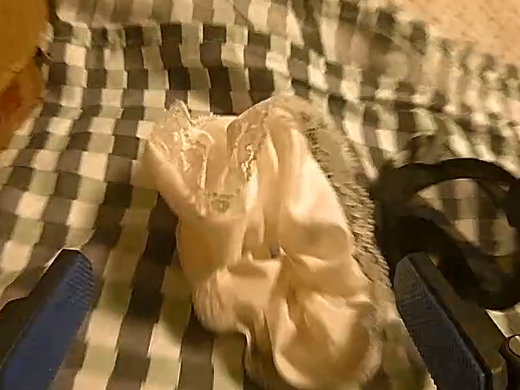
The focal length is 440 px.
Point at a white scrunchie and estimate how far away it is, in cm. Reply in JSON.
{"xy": [265, 247], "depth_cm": 11.1}
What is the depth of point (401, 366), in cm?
12.6
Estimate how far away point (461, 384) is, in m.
0.070
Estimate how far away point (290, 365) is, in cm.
10.9
